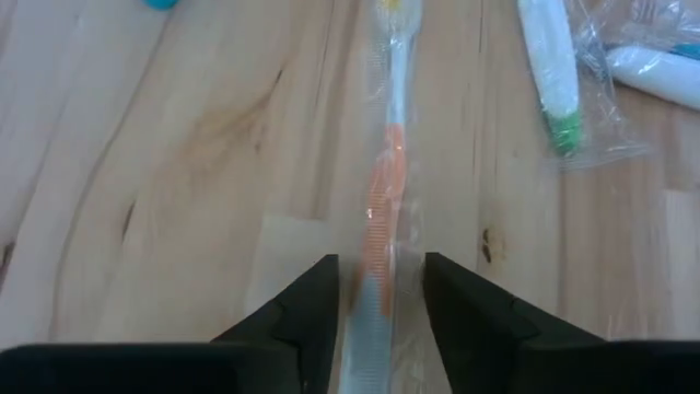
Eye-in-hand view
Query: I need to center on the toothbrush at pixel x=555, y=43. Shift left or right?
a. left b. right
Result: b.
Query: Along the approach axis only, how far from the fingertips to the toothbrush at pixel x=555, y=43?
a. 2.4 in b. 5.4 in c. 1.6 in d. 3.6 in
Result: c.
